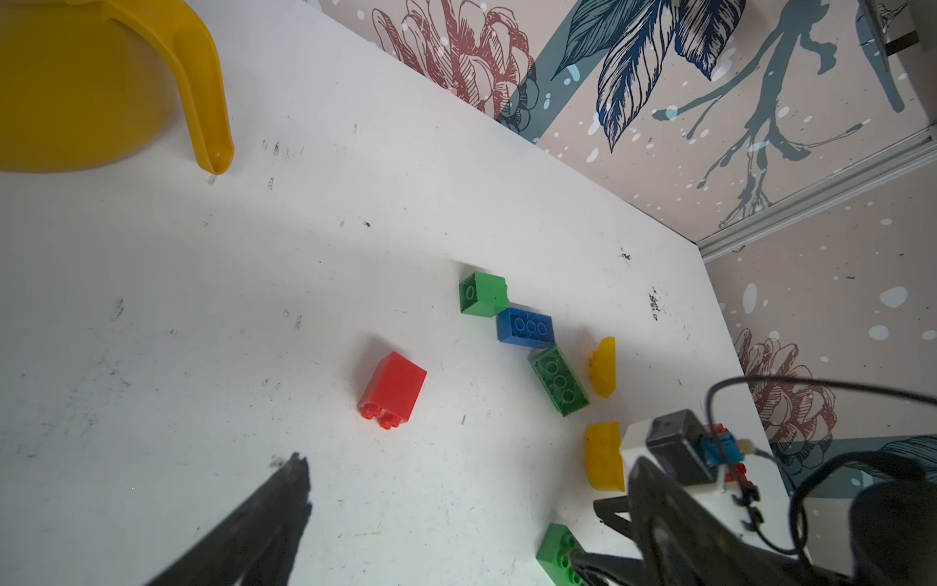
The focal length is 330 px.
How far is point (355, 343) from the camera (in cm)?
26.7
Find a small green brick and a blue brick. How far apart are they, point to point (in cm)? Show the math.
Small green brick: at (483, 294), depth ≈ 32.1 cm
Blue brick: at (525, 326), depth ≈ 35.1 cm
Gap across the image ≈ 5.6 cm
Depth gap = 35.1 - 32.1 = 3.0 cm
Distance = √(gap across the image² + depth gap²) = √(5.6² + 3.0²) = 6.4 cm
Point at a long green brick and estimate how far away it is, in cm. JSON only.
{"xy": [560, 380], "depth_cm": 34.8}
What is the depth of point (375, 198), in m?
0.333
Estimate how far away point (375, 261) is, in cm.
30.6
